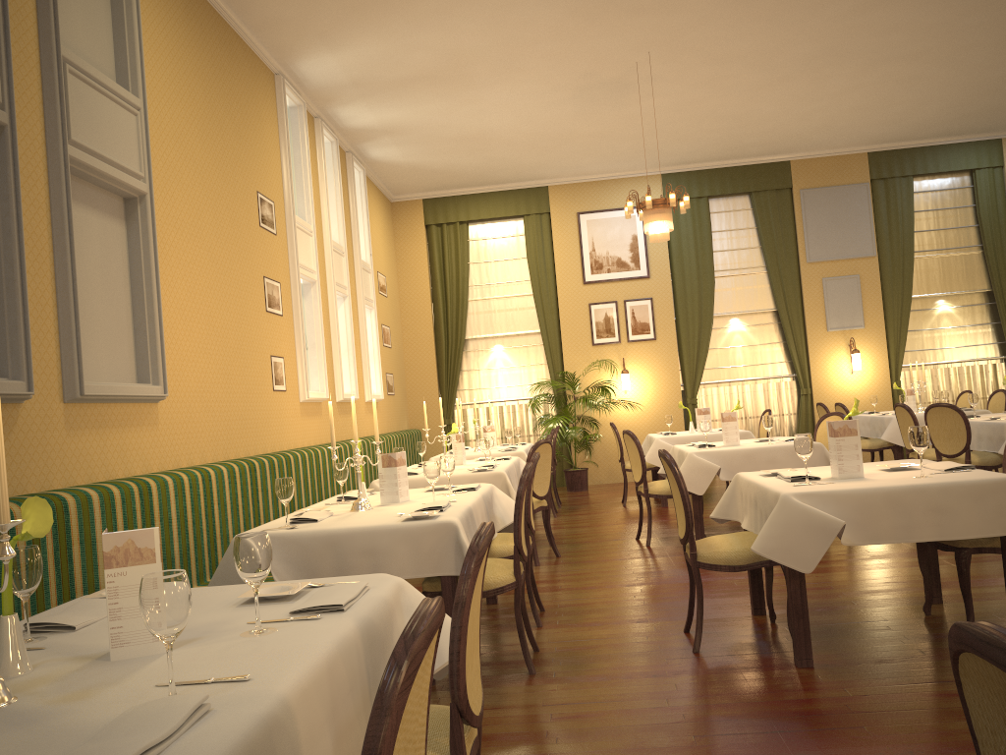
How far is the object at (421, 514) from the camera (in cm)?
397.1
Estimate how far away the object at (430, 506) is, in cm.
429.0
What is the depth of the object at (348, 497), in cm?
527.2
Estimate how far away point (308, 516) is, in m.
4.29
